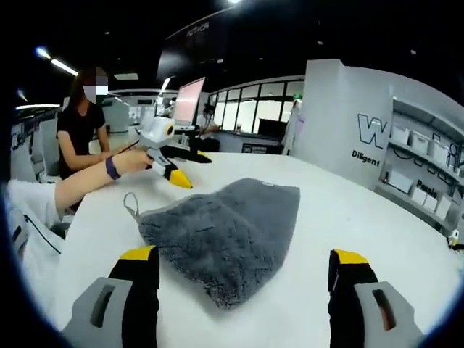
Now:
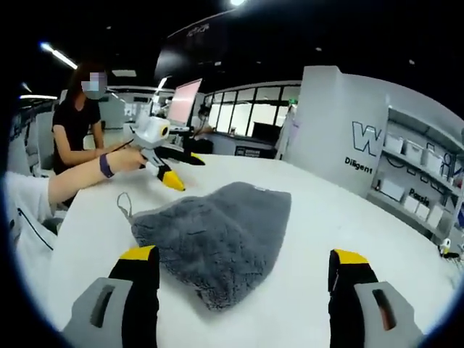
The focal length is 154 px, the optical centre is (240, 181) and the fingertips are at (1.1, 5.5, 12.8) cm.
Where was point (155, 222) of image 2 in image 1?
[162, 221]
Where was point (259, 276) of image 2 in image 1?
[268, 272]
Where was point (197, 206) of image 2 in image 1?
[205, 203]
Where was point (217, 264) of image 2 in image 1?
[225, 260]
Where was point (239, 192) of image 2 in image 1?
[247, 188]
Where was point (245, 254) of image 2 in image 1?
[254, 249]
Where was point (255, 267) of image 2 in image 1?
[265, 262]
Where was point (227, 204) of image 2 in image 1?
[235, 200]
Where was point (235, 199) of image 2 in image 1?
[244, 195]
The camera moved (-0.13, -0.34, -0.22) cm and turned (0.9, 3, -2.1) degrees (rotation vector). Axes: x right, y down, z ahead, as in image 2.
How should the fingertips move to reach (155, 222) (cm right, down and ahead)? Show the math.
Same point in image 1: (162, 221)
Lens distortion: too large to triangulate
Estimated depth ≈ 15.7 cm
Right of the camera ≈ -10.1 cm
Down from the camera ≈ 4.9 cm
Offset = (right, down, depth) - fingertips = (-10.1, 4.9, 15.7) - (1.1, 5.5, 12.8) = (-11.2, -0.6, 2.9) cm
If I closed now, would that point be between the fingertips? no
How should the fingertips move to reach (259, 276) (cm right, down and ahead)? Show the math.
Same point in image 1: (268, 272)
Lens distortion: too large to triangulate
Estimated depth ≈ 14.2 cm
Right of the camera ≈ 2.0 cm
Down from the camera ≈ 10.3 cm
Offset = (right, down, depth) - fingertips = (2.0, 10.3, 14.2) - (1.1, 5.5, 12.8) = (0.9, 4.8, 1.4) cm
If I closed now, would that point be between the fingertips? no
